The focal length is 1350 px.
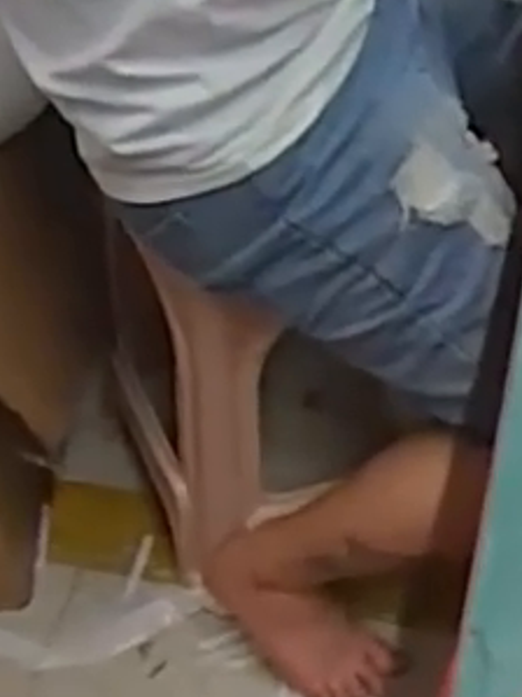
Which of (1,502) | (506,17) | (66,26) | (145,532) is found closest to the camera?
(66,26)

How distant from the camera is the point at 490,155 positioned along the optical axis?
1.07 meters

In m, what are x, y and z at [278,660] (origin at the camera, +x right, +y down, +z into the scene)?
(0.017, 0.312, 1.336)

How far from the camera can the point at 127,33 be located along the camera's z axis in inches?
37.74

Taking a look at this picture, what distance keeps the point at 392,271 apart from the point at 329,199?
2.82 inches

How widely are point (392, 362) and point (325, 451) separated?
0.59 metres

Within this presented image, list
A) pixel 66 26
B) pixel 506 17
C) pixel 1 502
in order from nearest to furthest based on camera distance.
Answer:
pixel 66 26
pixel 506 17
pixel 1 502

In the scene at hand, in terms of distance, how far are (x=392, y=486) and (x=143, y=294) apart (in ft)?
1.19

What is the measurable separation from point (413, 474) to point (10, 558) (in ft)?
1.60

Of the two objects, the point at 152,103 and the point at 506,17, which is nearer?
the point at 152,103

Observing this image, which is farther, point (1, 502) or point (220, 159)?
point (1, 502)

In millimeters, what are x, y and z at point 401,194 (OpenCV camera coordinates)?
(103, -112, 992)

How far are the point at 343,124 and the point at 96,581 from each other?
648 millimetres

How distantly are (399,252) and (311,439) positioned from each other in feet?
2.20

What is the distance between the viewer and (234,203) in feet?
3.40

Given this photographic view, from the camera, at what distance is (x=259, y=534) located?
1.29 meters

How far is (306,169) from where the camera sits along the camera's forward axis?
1016mm

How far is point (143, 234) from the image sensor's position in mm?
1095

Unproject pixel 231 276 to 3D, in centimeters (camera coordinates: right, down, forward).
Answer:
(-2.2, -5.6, 107.2)

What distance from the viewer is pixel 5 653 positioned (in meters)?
1.39

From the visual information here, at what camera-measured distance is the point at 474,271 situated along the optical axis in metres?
1.03

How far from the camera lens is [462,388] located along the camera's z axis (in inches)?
41.63

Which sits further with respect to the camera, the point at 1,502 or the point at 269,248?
the point at 1,502
